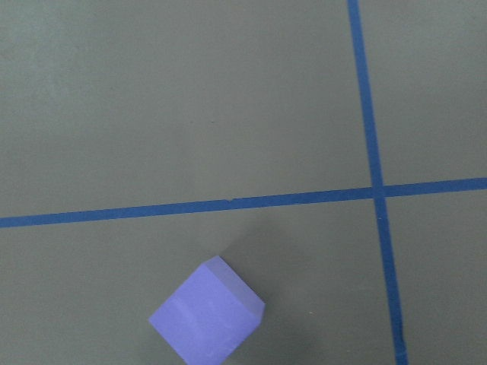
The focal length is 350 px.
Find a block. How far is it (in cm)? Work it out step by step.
Position in the image: (214, 311)
Opposite edges: (180, 287), (238, 345)
Size in pixels = sqrt((238 - 180)^2 + (345 - 287)^2) = 82 px
Actual size ≈ 5.9 cm
Depth = focal length * actual size / size in pixels = 350 * 5.9 / 82 = 25.2 cm
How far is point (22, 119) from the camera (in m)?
0.362
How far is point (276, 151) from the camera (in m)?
0.325
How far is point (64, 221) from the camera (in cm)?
34.5
